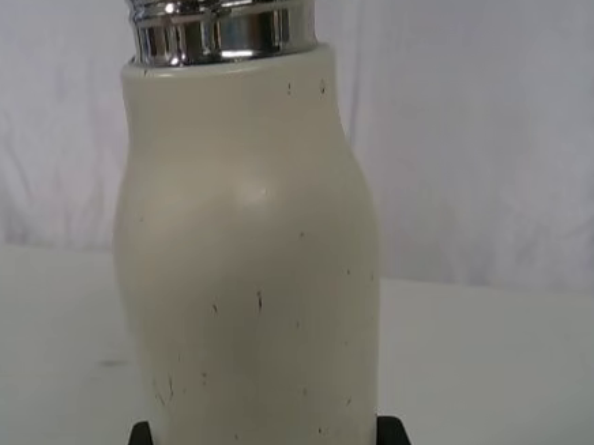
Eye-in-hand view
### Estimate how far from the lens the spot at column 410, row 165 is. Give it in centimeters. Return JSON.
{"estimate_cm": 48.1}

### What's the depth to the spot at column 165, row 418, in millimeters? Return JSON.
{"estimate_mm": 136}

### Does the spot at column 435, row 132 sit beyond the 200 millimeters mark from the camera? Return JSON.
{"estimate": true}

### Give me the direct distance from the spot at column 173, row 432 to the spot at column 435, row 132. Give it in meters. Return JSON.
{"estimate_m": 0.384}

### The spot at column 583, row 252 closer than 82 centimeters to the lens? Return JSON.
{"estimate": true}

